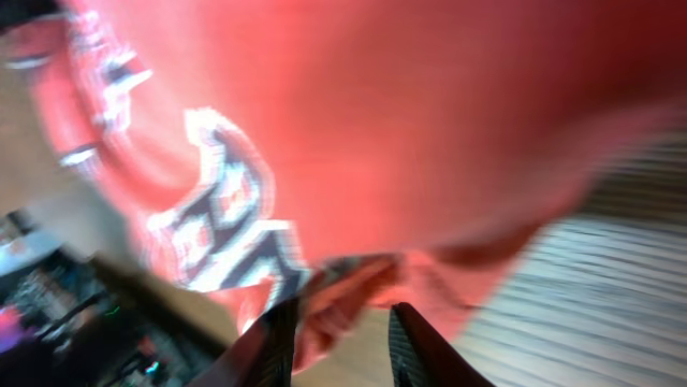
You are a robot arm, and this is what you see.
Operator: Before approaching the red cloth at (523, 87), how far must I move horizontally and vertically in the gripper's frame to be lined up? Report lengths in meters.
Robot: right: 0.042 and up: 0.060
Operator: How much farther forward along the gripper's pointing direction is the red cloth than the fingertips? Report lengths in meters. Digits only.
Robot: 0.011
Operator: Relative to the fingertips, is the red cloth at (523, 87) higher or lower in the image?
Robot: higher
